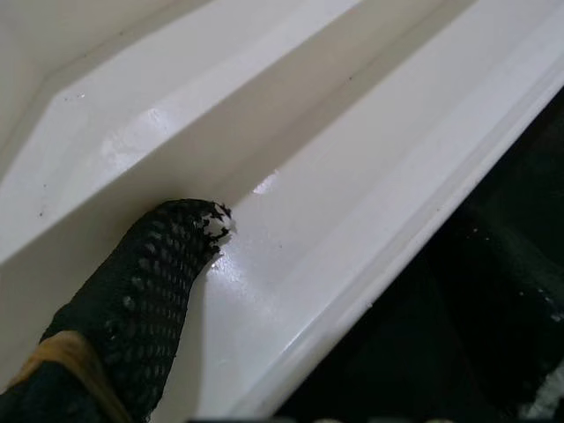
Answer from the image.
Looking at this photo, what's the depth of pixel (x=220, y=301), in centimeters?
9.2 cm.
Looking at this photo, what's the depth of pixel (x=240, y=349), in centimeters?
8.8 cm.
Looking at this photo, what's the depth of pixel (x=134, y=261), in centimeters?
6.6 cm.
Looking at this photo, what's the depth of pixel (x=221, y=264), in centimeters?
9.6 cm.
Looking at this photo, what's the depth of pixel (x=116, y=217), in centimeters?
8.8 cm.
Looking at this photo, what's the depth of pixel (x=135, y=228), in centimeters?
7.6 cm.
